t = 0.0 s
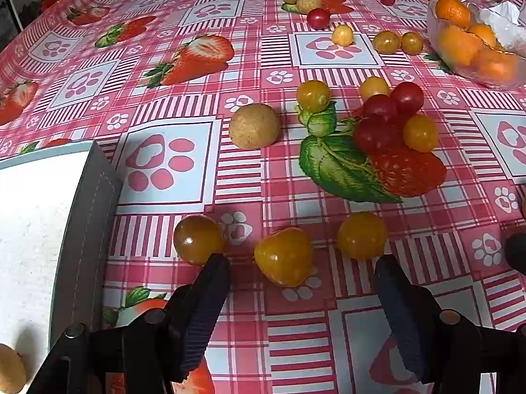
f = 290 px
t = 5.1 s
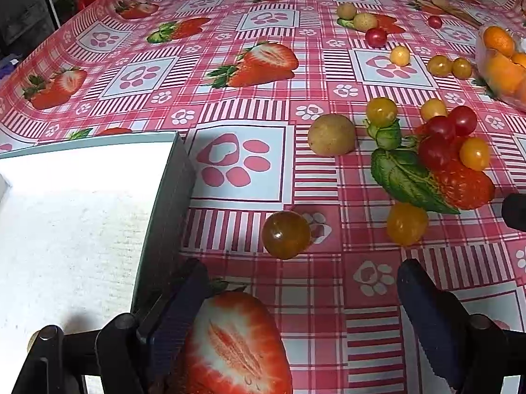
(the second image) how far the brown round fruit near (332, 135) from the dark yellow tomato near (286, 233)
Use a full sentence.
As the crow flies, the brown round fruit near (332, 135) to the dark yellow tomato near (286, 233) is 6.5 cm.

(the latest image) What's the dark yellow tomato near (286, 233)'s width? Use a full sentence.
The real-world width of the dark yellow tomato near (286, 233) is close to 2.3 cm.

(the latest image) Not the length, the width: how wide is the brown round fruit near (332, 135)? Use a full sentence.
To fit around the brown round fruit near (332, 135), the fingers should spread 2.8 cm.

